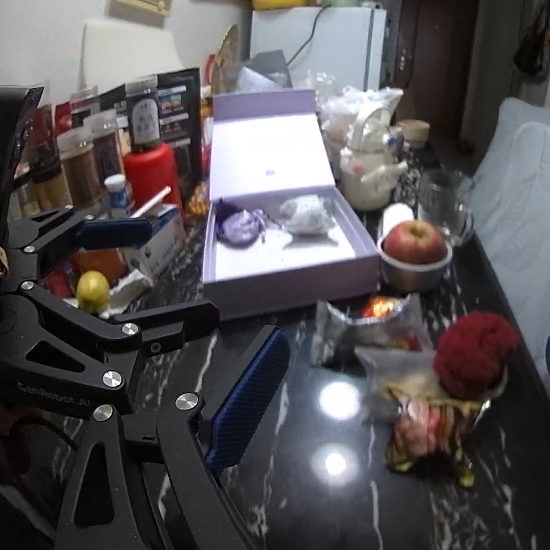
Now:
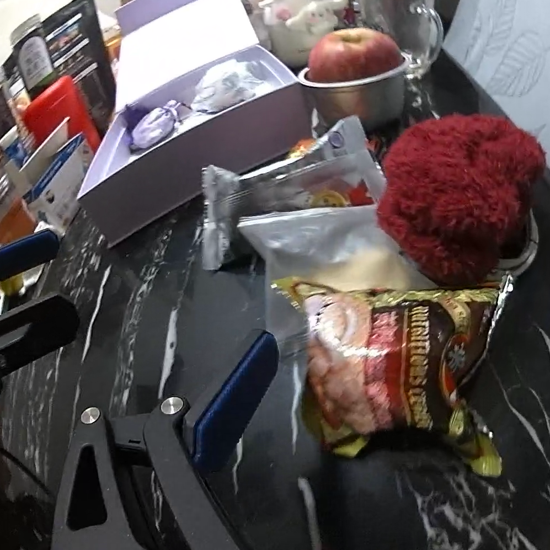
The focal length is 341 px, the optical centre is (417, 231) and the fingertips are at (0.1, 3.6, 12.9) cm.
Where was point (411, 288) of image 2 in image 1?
[444, 397]
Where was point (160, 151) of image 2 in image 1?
[276, 274]
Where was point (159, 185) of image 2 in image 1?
[269, 294]
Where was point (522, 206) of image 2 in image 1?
[500, 366]
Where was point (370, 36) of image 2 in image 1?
[430, 234]
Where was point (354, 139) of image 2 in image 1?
[415, 310]
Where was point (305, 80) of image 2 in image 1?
[383, 253]
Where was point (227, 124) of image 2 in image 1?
[326, 270]
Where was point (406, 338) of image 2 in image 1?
[444, 418]
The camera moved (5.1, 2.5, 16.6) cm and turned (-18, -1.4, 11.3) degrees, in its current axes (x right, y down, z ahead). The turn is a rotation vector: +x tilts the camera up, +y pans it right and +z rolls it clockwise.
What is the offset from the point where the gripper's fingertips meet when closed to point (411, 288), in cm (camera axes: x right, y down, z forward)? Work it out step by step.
Same point in image 1: (444, 397)
Lens distortion: too large to triangulate
Depth by eye ≈ 16.3 cm
Right of the camera = (x − centre x) × depth ÷ focal length = (411 − 417) × 16.3 ÷ 341 = -0.3 cm
Down from the camera = (y − centre y) × depth ÷ focal length = (288 − 231) × 16.3 ÷ 341 = 2.7 cm
Offset = (right, down, depth) − fingertips = (-0.3, 2.7, 16.3) − (0.1, 3.6, 12.9) = (-0.4, -0.9, 3.4) cm
Between the fingers? no
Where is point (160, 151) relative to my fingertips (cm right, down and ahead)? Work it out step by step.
Same point in image 1: (276, 274)
Lens distortion: too large to triangulate
Depth by eye ≈ 20.3 cm
Right of the camera ≈ -19.9 cm
Down from the camera ≈ -6.2 cm
Offset = (right, down, depth) − fingertips = (-19.9, -6.2, 20.3) − (0.1, 3.6, 12.9) = (-20.0, -9.8, 7.4) cm
Between the fingers? no
